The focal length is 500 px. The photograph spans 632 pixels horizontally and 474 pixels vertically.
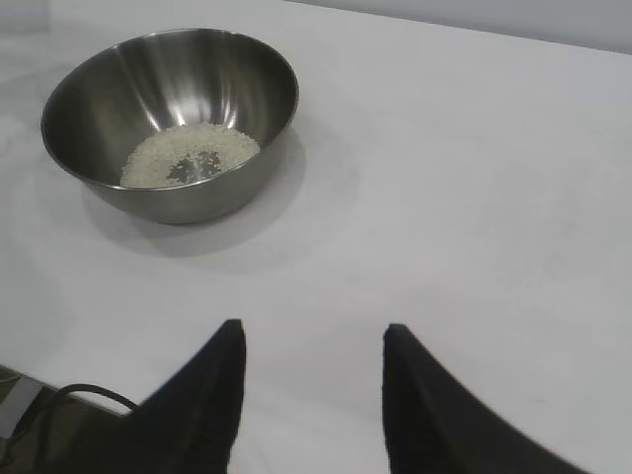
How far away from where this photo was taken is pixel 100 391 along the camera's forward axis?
0.848ft

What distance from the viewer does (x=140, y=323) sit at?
11.25 inches

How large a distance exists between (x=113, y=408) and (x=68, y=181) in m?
0.177

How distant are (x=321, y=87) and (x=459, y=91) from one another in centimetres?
11.4

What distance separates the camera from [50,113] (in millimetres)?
310

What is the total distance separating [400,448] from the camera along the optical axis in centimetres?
10.3

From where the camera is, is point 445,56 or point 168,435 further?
point 445,56

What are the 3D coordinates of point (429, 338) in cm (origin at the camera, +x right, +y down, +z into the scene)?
(6.0, 6.2, 27.9)

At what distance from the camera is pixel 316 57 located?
0.454 metres

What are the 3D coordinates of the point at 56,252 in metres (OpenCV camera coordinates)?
(-0.163, 0.016, 0.318)

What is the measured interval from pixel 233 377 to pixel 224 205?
0.213m

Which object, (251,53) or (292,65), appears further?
(292,65)

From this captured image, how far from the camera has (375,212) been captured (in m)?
0.336

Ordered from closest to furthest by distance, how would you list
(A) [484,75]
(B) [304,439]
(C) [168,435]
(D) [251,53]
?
(C) [168,435] → (B) [304,439] → (D) [251,53] → (A) [484,75]

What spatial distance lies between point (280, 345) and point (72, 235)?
157 mm

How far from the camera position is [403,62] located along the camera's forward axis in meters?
0.447

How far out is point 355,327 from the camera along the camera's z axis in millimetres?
283

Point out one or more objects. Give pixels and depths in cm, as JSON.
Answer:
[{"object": "rice", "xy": [189, 157], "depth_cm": 36.6}]
